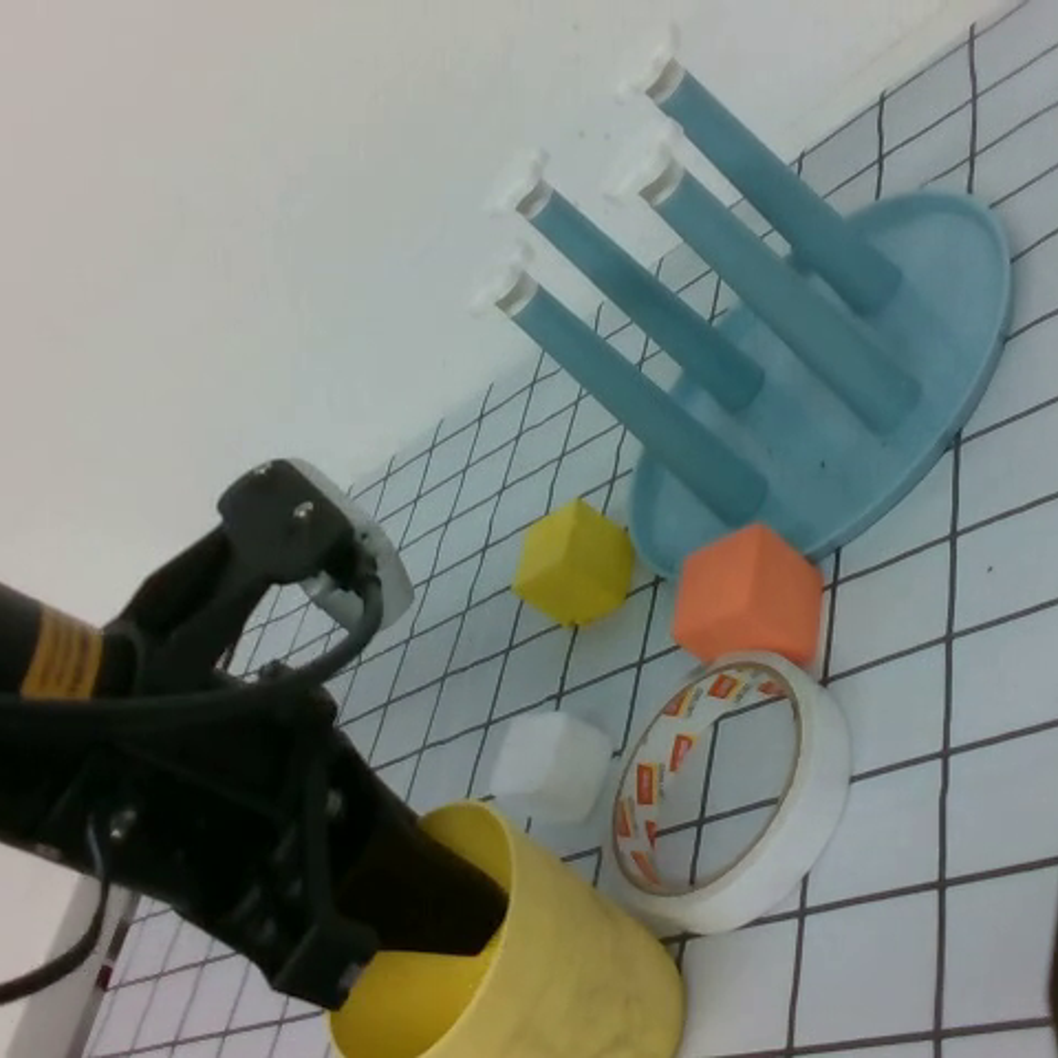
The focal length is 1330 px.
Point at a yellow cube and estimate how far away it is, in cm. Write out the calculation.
Position in the image: (576, 558)
Edges: (524, 531), (624, 599)
Size in pixels = √((624 - 524)² + (599 - 531)²) = 121 px
Actual size ≈ 4.6 cm
Depth = focal length × actual size / size in pixels = 1330 × 4.6 / 121 = 50.6 cm
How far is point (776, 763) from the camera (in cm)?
38.5
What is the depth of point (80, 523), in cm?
84.3
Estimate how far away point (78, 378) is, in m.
0.743
